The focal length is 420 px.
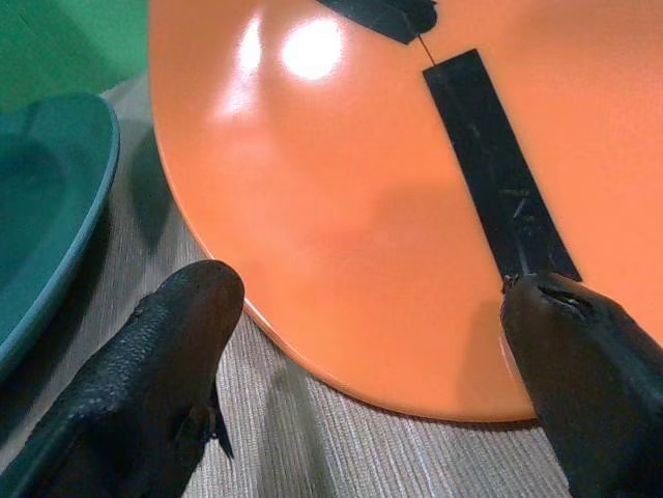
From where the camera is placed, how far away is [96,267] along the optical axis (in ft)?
0.616

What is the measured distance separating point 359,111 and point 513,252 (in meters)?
0.071

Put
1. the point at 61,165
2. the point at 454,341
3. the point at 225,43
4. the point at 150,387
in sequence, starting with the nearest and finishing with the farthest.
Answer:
the point at 150,387 < the point at 454,341 < the point at 225,43 < the point at 61,165

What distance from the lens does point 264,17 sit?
0.547 ft

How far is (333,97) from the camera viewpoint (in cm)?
15.2

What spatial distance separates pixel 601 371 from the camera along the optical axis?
0.067m

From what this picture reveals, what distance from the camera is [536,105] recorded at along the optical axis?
0.427ft

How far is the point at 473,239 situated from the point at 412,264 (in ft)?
0.061

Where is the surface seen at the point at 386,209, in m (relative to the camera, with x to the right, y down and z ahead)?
(0.016, -0.012, 0.129)

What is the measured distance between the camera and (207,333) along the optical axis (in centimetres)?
8.1

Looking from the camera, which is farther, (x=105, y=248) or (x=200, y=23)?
(x=105, y=248)

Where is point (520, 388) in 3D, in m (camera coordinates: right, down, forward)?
(0.043, 0.032, 0.096)

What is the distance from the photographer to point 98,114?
7.91 inches

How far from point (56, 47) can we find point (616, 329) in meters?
0.338

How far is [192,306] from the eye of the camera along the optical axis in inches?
3.01

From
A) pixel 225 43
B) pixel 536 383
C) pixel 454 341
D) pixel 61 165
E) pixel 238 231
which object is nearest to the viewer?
pixel 536 383

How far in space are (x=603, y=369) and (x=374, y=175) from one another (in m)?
0.086

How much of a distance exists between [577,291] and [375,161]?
7.5 cm

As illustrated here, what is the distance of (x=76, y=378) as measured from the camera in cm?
6.0

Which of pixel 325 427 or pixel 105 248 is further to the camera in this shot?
pixel 105 248

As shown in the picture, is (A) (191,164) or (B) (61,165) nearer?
(A) (191,164)

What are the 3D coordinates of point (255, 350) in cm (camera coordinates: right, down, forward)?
(-2.4, 3.1, 13.0)

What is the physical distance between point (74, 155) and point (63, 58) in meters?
0.114
